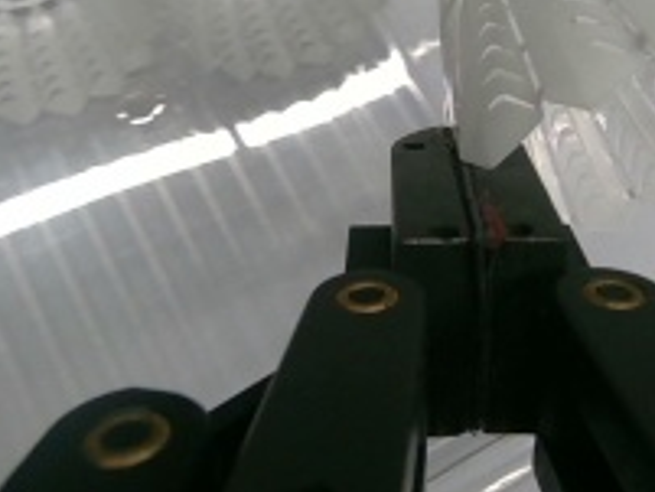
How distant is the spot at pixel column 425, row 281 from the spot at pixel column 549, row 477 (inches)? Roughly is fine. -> Somewhere around 1 inch.
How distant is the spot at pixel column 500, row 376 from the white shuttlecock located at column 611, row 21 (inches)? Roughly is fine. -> Somewhere around 2 inches.
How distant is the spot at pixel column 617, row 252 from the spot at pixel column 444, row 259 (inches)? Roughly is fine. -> Somewhere around 5 inches.
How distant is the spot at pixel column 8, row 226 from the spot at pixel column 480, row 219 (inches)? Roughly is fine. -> Somewhere around 6 inches.
